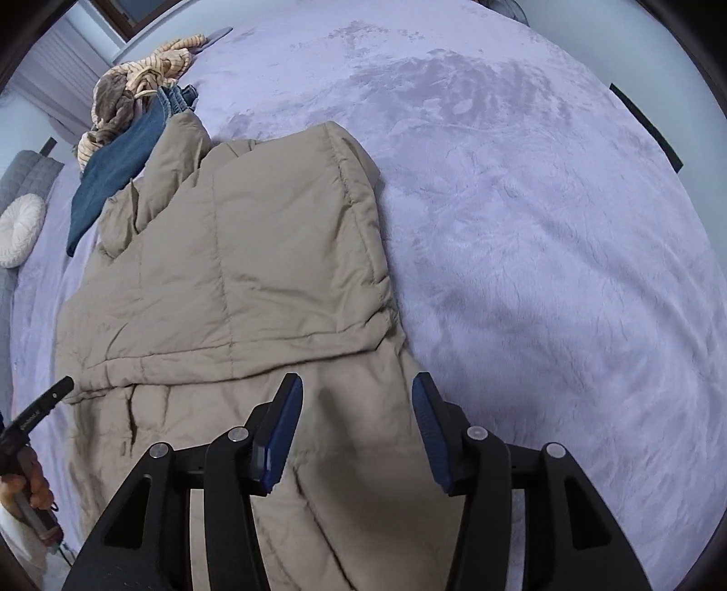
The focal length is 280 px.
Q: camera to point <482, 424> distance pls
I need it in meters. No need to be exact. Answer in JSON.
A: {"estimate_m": 0.14}
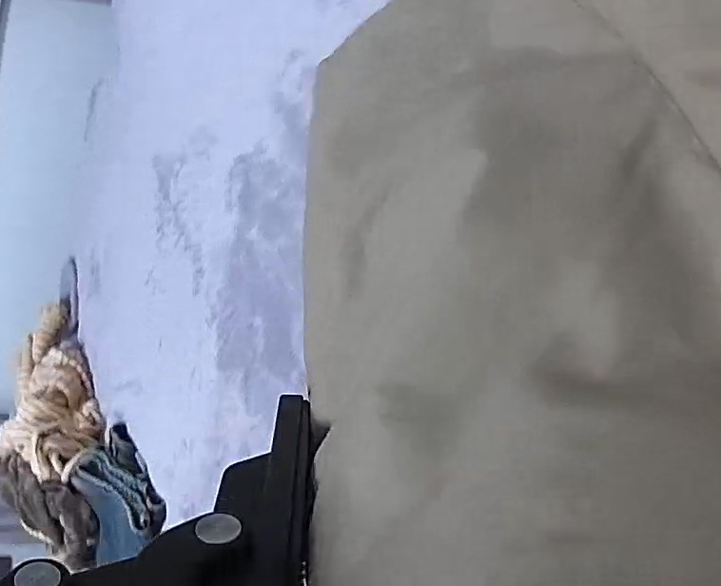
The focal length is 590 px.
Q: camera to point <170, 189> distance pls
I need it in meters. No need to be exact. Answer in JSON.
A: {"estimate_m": 0.63}
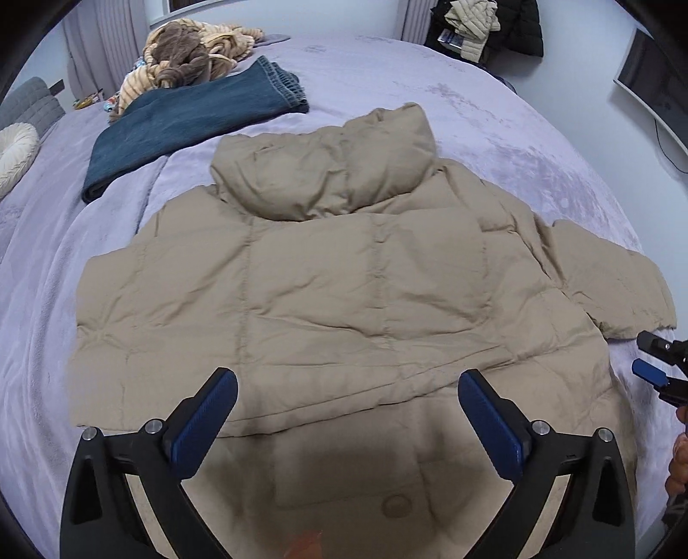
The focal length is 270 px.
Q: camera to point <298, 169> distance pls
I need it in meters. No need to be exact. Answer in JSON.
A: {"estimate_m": 0.22}
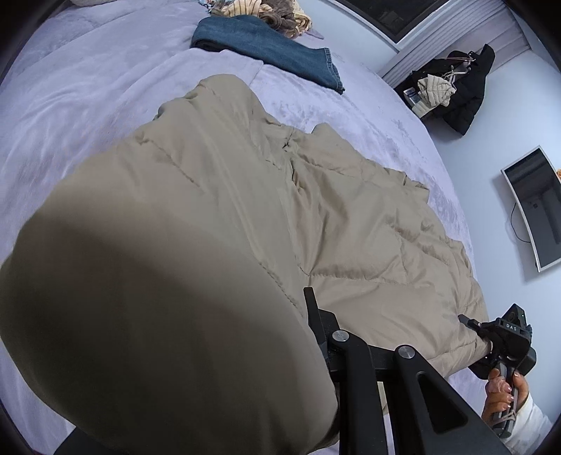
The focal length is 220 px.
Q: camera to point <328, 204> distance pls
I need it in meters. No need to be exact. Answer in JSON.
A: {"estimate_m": 0.22}
